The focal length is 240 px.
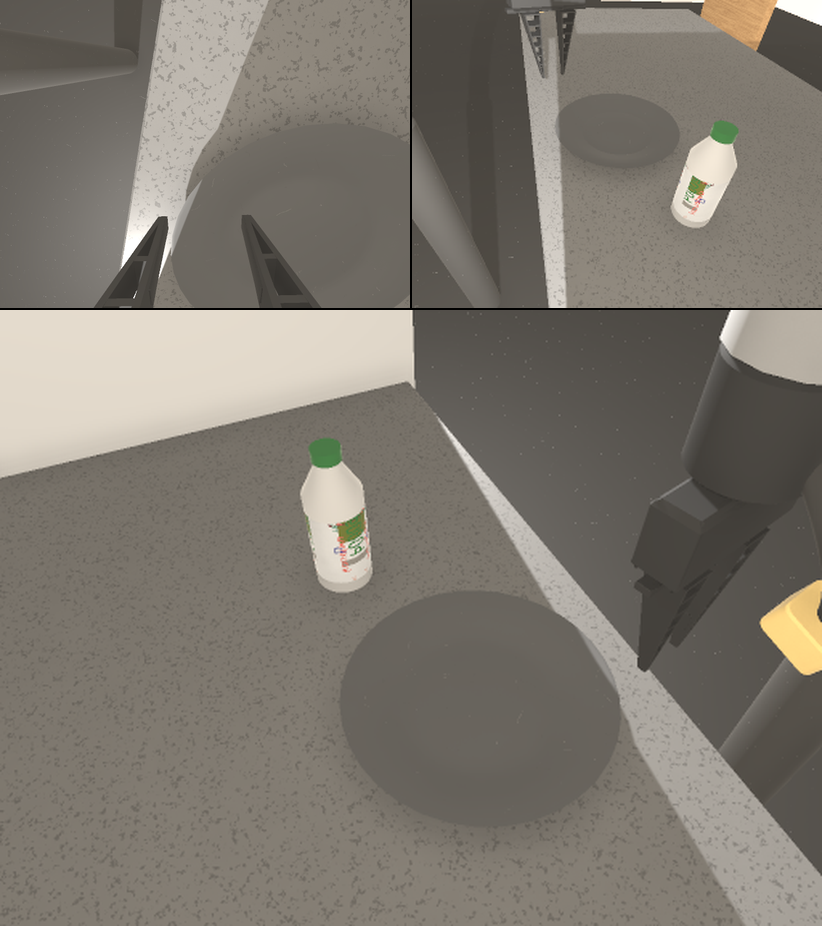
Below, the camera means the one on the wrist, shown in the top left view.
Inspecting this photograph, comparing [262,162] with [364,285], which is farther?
[364,285]

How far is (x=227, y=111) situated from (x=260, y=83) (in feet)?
0.11

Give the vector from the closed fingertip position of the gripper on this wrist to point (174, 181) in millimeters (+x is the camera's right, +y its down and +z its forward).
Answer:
(-27, -6, 104)

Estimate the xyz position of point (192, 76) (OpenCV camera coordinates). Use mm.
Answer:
(-10, -59, 181)

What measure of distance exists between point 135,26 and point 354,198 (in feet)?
3.02

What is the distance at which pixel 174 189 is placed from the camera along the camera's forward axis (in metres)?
0.22

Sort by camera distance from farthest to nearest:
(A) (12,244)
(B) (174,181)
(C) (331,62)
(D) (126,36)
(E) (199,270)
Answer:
(A) (12,244) > (D) (126,36) > (E) (199,270) > (B) (174,181) > (C) (331,62)

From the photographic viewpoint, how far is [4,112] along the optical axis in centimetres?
98.1

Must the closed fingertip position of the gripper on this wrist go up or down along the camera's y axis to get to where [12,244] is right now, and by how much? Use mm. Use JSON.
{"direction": "down", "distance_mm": 442}

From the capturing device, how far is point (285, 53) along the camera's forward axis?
176mm

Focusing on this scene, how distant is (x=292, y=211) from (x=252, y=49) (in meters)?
0.15

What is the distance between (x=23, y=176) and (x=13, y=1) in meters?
0.71

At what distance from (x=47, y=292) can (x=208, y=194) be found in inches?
65.38

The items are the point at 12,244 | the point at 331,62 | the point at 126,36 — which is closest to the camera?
the point at 331,62

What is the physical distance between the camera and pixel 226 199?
20.9cm

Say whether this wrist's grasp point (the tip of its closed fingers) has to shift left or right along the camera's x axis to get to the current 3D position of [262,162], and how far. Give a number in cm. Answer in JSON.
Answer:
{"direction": "right", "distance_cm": 4.7}

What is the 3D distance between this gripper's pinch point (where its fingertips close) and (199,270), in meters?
0.15

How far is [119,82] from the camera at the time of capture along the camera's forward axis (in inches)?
37.12

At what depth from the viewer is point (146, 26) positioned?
2.859 feet

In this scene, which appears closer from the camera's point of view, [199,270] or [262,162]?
[262,162]

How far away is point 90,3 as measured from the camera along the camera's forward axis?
84.3cm

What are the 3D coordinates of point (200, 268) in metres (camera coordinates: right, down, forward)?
(-0.005, 0.114, 0.234)

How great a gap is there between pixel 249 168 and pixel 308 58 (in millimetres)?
95

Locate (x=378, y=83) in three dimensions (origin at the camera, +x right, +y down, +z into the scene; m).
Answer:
(0.136, -0.055, 0.184)

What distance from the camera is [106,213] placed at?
1.17 m

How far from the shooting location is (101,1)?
84.2 cm
